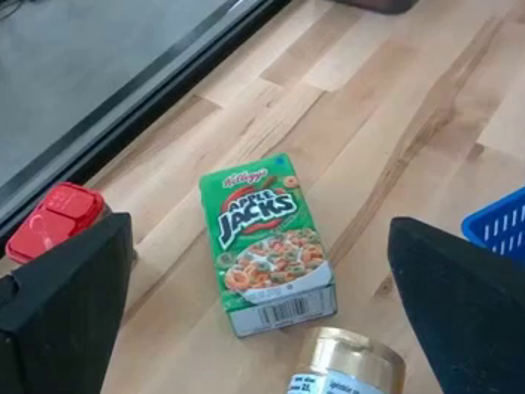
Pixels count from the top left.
If the two vertical halves of the frame changed places, would the gold-lidded jar be found to the right of the centre line?

no

Gripper shoves the gold-lidded jar sideways, camera view: which way does it go, right or left?

right

